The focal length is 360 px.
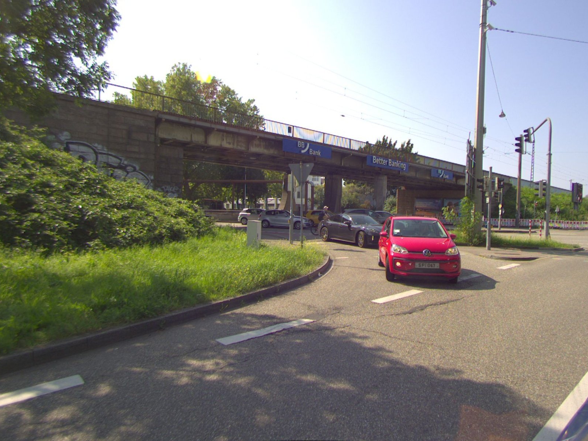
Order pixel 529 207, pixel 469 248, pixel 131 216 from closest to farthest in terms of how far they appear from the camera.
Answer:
1. pixel 131 216
2. pixel 469 248
3. pixel 529 207

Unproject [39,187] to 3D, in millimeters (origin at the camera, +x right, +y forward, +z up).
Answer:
(-6873, 10143, 857)

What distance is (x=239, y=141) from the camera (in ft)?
83.1

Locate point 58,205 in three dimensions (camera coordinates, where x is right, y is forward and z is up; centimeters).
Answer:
(-588, 936, 35)

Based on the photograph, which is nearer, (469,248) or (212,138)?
(469,248)

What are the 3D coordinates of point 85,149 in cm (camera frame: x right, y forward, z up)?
(-1036, 1857, 342)

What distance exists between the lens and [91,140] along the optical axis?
18.7 meters

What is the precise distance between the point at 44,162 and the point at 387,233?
37.7ft

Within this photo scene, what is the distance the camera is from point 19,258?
7.53m

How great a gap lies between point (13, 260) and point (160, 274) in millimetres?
3526

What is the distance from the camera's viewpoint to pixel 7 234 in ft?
27.3

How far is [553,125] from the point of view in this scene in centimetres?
1712

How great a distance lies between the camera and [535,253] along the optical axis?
13501 millimetres

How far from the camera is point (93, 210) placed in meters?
9.59

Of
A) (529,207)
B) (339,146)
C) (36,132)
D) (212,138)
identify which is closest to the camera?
(36,132)

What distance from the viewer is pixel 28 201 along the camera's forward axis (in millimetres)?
9495

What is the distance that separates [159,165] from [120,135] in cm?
255

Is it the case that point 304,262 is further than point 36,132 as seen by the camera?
No

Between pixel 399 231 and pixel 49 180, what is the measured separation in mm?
9835

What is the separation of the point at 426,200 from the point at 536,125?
98.1 ft

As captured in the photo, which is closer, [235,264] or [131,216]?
[235,264]

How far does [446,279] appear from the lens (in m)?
8.27

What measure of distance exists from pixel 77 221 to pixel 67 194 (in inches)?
45.2
